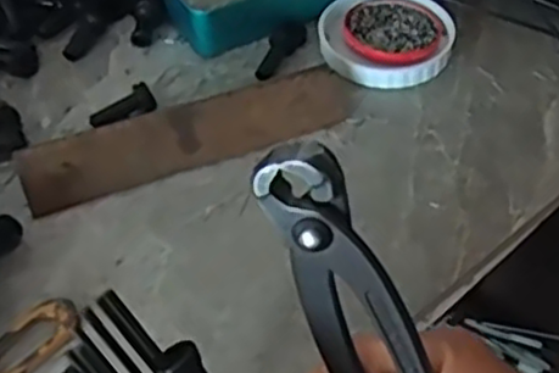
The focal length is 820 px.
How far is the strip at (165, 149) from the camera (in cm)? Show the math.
Opposite edges: (22, 186), (347, 87)
True size: about 19.3 cm
Apparent size = sqrt((347 - 22)^2 + (186 - 87)^2) = 340 px
Depth = focal length * true size / apparent size = 820 * 19.3 / 340 = 46.5 cm
